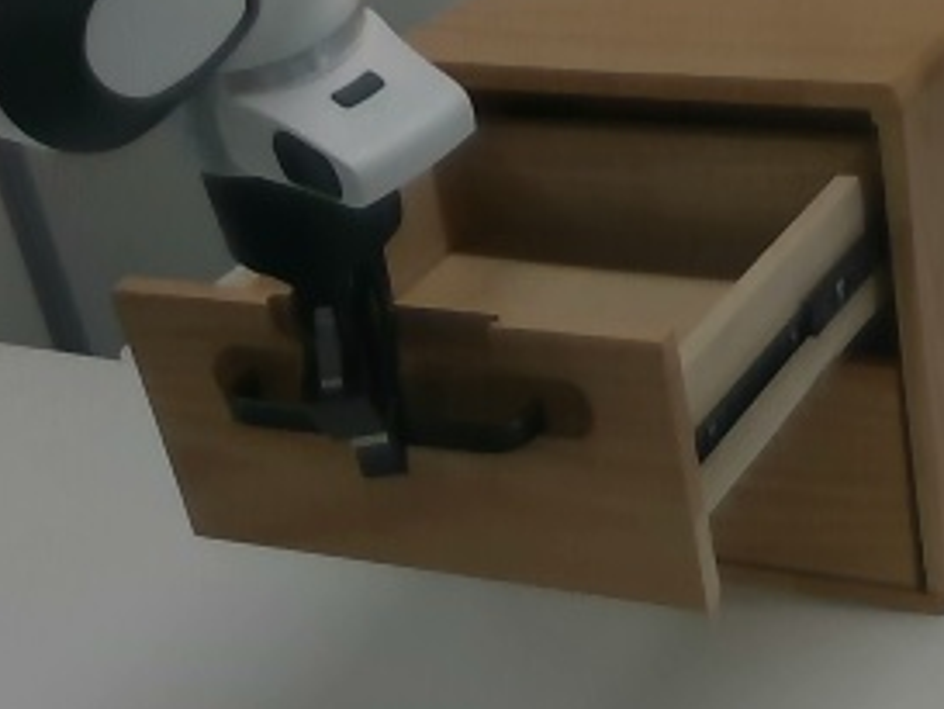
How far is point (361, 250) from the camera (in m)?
0.86
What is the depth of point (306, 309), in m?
0.87
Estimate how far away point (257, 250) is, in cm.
85.1
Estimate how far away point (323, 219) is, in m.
0.84
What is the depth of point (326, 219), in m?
0.84
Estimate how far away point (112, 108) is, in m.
0.71
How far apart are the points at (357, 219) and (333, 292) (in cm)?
3.3
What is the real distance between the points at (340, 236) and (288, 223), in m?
0.02
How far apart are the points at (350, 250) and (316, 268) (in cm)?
1.6
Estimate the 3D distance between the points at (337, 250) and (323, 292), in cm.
2.0
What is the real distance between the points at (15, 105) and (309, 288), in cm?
18.2
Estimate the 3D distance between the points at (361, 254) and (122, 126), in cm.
15.2
